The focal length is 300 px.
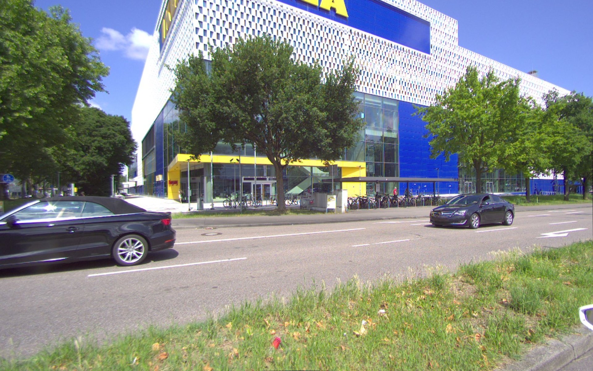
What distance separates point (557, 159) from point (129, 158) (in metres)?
73.4

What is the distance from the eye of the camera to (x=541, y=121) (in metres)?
36.5

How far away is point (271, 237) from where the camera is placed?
905cm

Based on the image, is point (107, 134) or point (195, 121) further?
point (107, 134)

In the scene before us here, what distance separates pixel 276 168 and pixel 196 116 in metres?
6.73

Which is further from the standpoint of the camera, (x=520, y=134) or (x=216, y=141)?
(x=520, y=134)

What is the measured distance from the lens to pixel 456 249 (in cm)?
679

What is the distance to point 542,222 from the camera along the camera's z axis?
1314 cm

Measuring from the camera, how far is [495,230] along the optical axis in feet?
34.0

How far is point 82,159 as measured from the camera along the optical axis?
56282 mm

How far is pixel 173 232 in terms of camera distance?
6.70 m

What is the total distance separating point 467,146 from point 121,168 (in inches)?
2754

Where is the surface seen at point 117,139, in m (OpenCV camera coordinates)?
(-34.93, -8.82, 58.50)

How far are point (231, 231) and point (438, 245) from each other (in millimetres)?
6832

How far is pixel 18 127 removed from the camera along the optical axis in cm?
2235

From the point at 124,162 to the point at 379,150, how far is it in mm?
55254

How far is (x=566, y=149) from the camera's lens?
35269 millimetres

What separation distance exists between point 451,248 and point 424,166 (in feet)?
165

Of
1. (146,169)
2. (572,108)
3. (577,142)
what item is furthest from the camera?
(146,169)

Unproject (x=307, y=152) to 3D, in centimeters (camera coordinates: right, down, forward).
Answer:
(62, -237, 2149)

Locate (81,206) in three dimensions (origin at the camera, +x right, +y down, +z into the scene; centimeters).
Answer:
(-417, 34, 583)

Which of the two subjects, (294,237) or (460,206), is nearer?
(294,237)

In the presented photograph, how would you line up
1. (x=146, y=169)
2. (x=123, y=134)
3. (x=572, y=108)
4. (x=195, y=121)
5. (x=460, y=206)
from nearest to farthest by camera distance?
(x=460, y=206), (x=195, y=121), (x=572, y=108), (x=123, y=134), (x=146, y=169)
